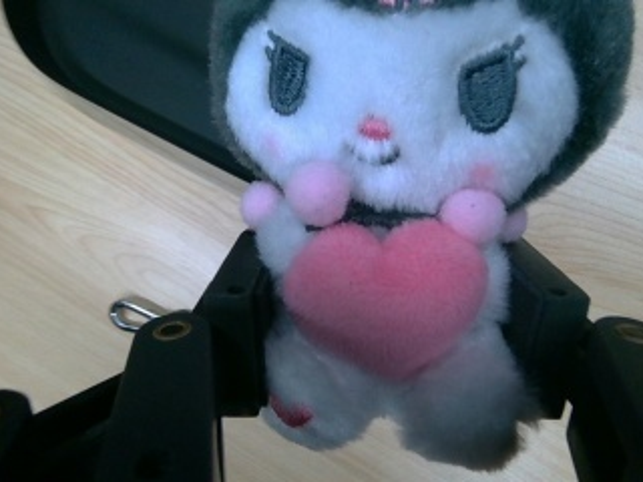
Q1. Between point <23, 219> and point <304, 129>, which is at greater depth?
A1. point <23, 219>

Q2. When you look at this picture and think about how far things are from the camera, which would you say is nearer, point <189, 239> or point <298, 398>?
A2. point <298, 398>

Q3. depth of point <153, 93> relative to point <386, 101>, how much more
Roughly is fine.
A3. 23 cm

Q4. Now find how far point <304, 129> is from point <153, 93>. Roughly is fine.
A4. 26 cm

Q5. From this vantage point, how far off is point <424, 99>? Roughly is fine.
A5. 7 cm

Q6. I'm wondering how far point <189, 239> is from point <298, 398>. Roughly is fine.
A6. 23 cm

